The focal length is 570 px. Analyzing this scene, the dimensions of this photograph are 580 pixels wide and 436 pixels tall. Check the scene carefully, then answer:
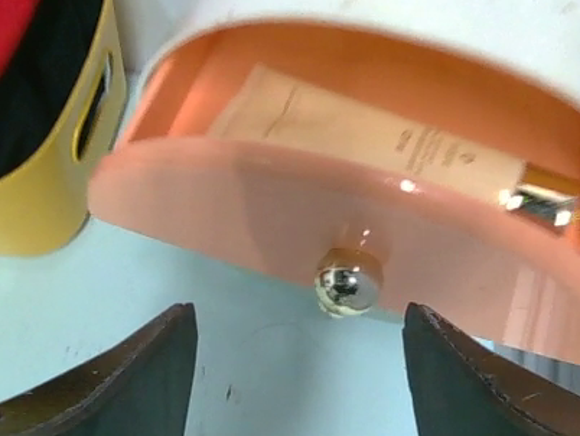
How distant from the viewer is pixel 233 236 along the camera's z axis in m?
0.217

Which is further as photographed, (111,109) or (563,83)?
(111,109)

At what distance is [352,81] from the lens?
236 mm

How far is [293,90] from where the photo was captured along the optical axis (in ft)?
0.784

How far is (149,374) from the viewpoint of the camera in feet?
0.338

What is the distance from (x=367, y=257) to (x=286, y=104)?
79 mm

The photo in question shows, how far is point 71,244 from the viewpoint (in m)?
0.414

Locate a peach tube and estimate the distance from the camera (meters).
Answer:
[370,140], 0.213 meters

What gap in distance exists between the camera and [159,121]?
0.233m

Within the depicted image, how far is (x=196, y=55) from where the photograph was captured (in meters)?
0.248

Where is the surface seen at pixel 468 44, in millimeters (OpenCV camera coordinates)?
(55, -54, 177)

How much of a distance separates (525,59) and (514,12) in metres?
0.019

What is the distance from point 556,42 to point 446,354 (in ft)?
0.420

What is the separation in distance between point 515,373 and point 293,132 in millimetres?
146

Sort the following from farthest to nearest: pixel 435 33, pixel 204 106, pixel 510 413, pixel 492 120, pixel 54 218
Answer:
pixel 54 218, pixel 204 106, pixel 492 120, pixel 435 33, pixel 510 413

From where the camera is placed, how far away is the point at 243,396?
368 mm

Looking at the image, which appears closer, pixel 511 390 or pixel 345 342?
pixel 511 390

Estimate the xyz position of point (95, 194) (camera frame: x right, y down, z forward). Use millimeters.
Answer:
(-77, -9, 226)
